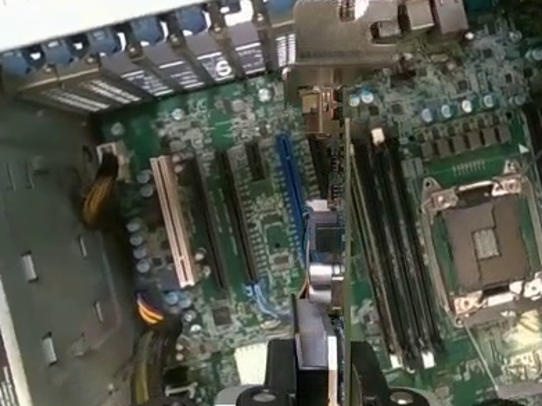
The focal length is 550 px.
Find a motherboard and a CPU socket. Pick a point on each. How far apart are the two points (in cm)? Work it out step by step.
Motherboard: at (491, 290), depth ≈ 35.8 cm
CPU socket: at (488, 251), depth ≈ 35.9 cm
Offset across the image ≈ 2.5 cm
Depth offset = 35.9 - 35.8 = 0.1 cm
Total distance = √(offset across the image² + depth offset²) = √(2.5² + 0.1²) = 2.5 cm
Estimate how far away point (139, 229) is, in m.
0.361
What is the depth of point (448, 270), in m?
0.360
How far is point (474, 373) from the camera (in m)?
0.363
